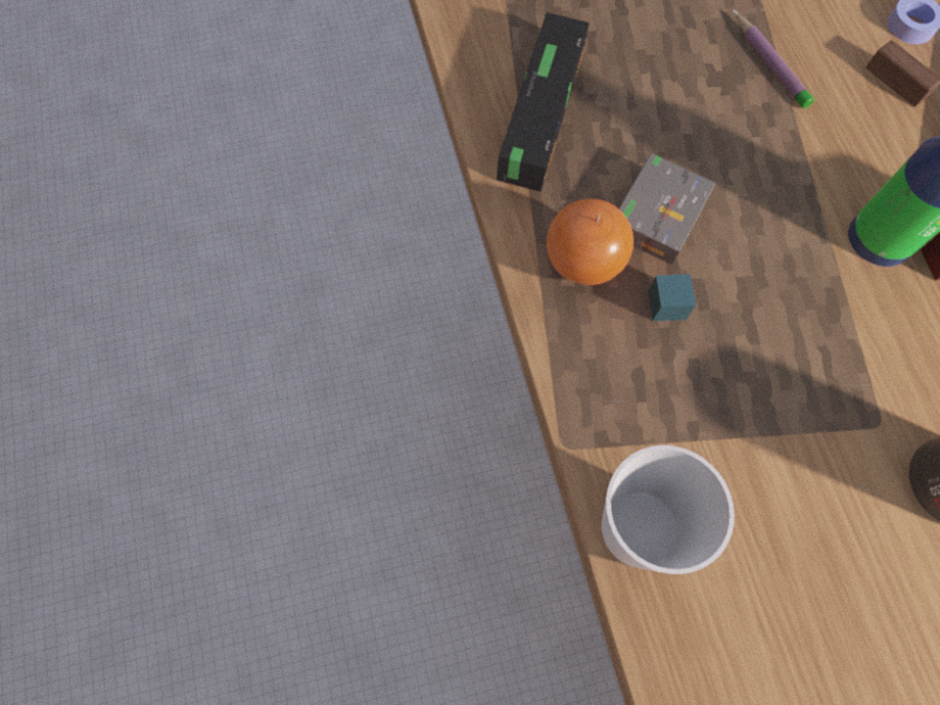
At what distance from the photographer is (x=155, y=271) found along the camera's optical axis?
1.42 metres

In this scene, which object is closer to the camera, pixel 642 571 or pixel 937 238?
pixel 642 571

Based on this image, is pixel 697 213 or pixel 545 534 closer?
pixel 697 213

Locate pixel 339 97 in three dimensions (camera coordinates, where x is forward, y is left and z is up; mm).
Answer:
(1582, 271, 529)

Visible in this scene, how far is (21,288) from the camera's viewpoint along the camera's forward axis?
4.604ft

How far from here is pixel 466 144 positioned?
767 millimetres

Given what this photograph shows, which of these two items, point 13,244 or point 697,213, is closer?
point 697,213

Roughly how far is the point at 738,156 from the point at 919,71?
0.21m

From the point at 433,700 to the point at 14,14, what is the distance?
1635mm

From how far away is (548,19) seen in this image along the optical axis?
2.551 feet

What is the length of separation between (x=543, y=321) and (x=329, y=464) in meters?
0.71

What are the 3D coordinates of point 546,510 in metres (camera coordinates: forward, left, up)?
(1.275, -0.128, -0.264)

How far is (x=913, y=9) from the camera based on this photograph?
0.84 meters

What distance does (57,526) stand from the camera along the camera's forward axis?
4.089ft

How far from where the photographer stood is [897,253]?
2.303ft

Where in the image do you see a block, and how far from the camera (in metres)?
(903, 72), 0.783 metres

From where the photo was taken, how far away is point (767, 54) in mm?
804

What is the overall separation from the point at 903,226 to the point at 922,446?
0.629 feet
